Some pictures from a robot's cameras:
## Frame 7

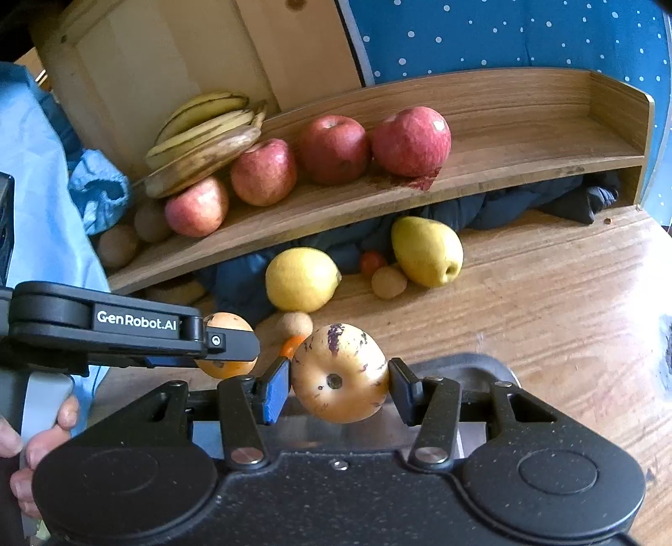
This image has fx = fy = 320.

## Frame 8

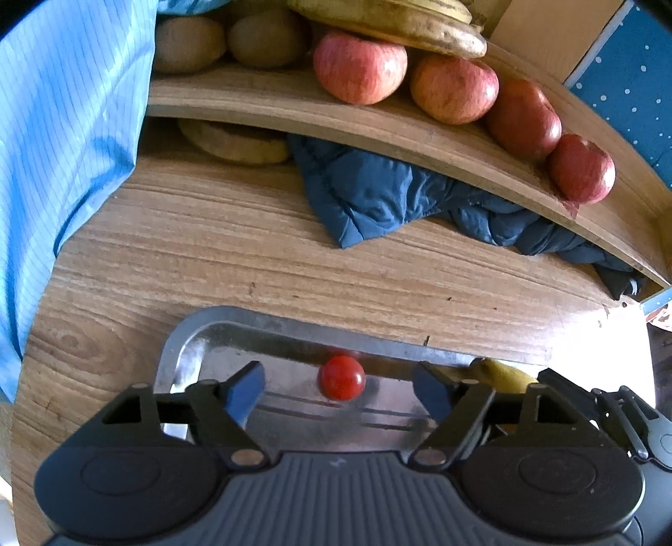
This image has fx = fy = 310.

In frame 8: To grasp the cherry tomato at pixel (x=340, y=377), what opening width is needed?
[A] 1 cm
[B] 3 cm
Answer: [B]
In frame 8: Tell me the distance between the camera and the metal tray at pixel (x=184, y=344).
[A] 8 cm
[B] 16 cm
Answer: [B]
